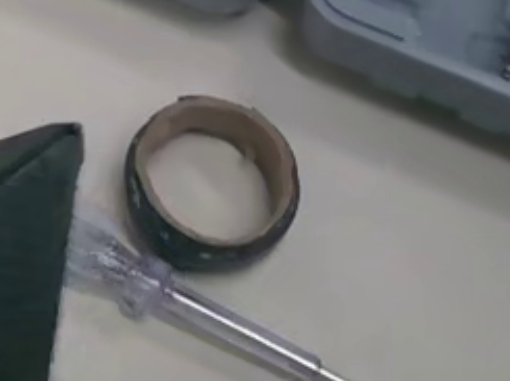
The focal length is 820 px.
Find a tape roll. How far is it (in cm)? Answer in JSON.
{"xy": [190, 250], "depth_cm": 18.2}
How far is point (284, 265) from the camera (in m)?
0.189
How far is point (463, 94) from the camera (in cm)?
21.7
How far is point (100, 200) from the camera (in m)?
0.187
